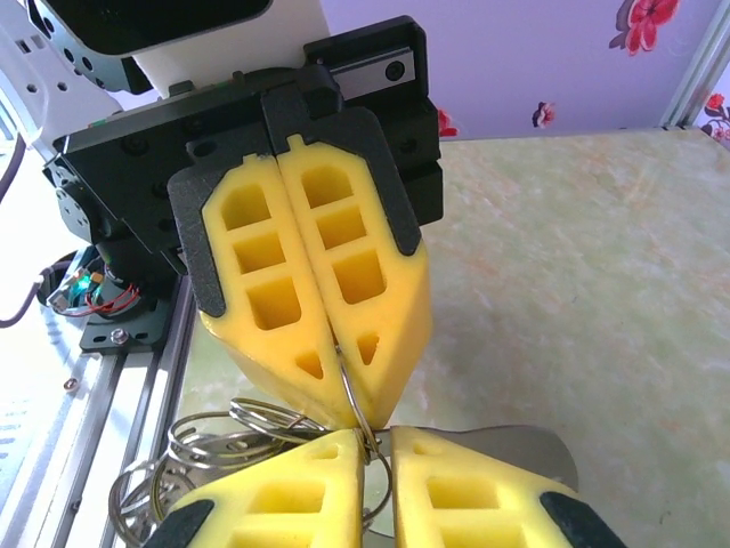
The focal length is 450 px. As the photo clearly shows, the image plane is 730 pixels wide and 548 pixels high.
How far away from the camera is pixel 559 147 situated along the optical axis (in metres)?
0.628

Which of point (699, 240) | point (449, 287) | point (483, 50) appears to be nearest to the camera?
point (449, 287)

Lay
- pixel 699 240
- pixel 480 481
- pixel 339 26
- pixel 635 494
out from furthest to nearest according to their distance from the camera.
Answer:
1. pixel 339 26
2. pixel 699 240
3. pixel 635 494
4. pixel 480 481

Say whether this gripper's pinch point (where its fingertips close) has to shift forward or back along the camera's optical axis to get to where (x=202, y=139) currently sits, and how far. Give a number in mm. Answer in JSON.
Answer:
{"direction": "forward", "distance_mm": 24}

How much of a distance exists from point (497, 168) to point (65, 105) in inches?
18.73

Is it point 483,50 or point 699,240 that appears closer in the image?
point 699,240

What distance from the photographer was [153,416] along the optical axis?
1.114ft

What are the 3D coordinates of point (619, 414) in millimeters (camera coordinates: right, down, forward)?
(196, 109, 342)

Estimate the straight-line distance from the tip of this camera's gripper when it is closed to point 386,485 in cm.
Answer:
23.8

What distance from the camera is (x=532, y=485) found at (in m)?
0.066

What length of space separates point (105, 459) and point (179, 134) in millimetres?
298

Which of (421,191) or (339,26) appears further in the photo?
(339,26)

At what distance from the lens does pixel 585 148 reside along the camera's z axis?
626 millimetres

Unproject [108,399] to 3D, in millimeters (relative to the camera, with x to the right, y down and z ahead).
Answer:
(-206, 99, 350)

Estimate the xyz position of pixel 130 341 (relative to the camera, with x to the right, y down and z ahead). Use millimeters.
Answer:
(-203, 57, 377)

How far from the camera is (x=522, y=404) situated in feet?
1.142

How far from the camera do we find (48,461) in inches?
12.34

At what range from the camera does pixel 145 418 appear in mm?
339

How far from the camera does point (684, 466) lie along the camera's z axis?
12.41 inches

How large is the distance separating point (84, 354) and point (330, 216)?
37.0 cm

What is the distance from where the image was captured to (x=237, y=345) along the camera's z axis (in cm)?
9.3

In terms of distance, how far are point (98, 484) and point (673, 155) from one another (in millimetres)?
756

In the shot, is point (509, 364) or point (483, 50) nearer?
point (509, 364)

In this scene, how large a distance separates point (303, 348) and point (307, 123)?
0.183 ft

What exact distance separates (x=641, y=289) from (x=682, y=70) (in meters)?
0.477

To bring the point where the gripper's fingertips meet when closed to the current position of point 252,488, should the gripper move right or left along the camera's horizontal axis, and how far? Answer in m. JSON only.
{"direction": "left", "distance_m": 0.020}

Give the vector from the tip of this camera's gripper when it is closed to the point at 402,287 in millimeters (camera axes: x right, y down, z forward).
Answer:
(6, -34, 3)
